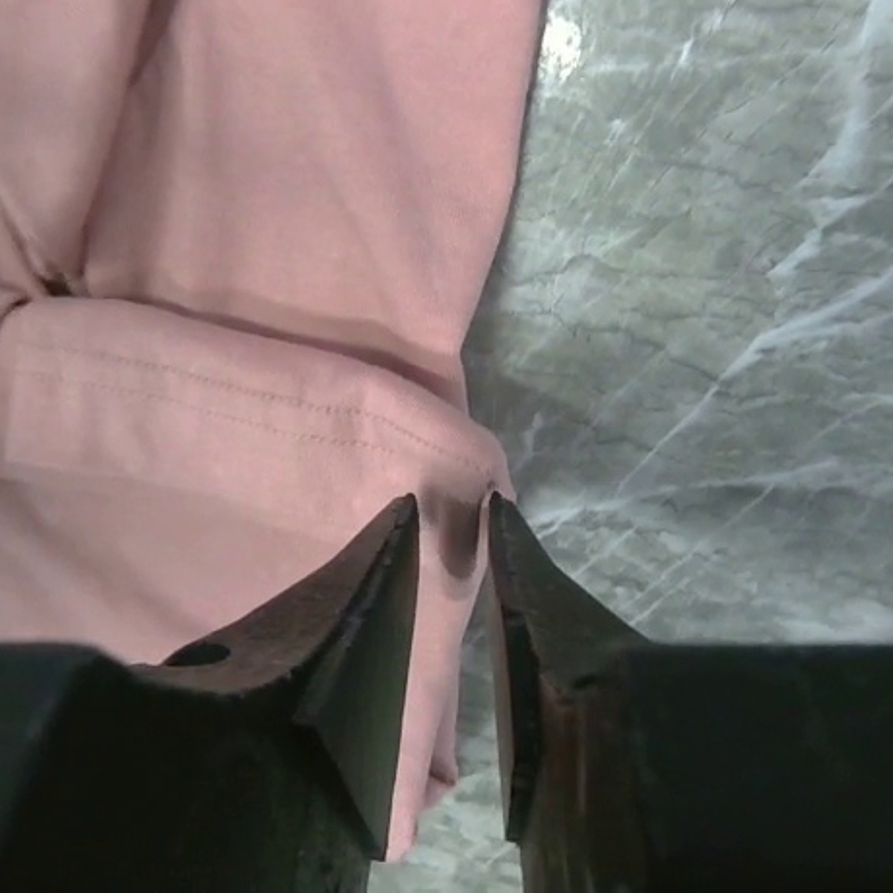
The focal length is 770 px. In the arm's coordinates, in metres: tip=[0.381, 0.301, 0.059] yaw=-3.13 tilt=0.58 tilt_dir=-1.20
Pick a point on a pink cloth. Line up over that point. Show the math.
Pink cloth: pixel (253, 156)
Spot straight below the gripper: (464, 494)
Offset right in the image ≈ -0.052 m
Offset up in the image ≈ 0.068 m
Image right, in the arm's axes = (cos(yaw), sin(yaw)) = (cos(-3.13), sin(-3.13)) = (-1.000, -0.012)
Image up, in the arm's axes = (-sin(yaw), cos(yaw)) = (0.012, -1.000)
Move = offset right × image right + offset up × image up = -0.052 × (-1.000, -0.012) + 0.068 × (0.012, -1.000) = (0.053, -0.067) m
New position = tip + move = (0.381, 0.301) + (0.053, -0.067) = (0.434, 0.234) m
Distance to move = √(0.053² + (-0.067)²) = 0.085 m
Already lined up (within 0.02 m)? 0.085 ≥ 0.02, so no
